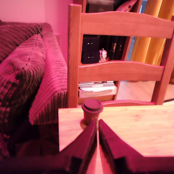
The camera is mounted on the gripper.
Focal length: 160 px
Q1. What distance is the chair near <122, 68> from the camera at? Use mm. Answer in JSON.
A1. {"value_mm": 503}

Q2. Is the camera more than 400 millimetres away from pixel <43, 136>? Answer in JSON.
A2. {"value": true}

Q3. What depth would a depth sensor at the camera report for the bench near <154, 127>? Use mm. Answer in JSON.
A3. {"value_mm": 303}

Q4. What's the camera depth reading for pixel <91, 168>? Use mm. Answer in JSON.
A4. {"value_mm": 94}

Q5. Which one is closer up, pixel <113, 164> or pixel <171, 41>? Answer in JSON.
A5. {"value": "pixel <113, 164>"}

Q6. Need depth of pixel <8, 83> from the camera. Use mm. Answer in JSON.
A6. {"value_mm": 634}

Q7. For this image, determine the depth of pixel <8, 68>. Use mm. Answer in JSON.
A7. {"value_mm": 679}

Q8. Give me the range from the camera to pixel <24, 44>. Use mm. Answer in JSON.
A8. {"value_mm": 895}

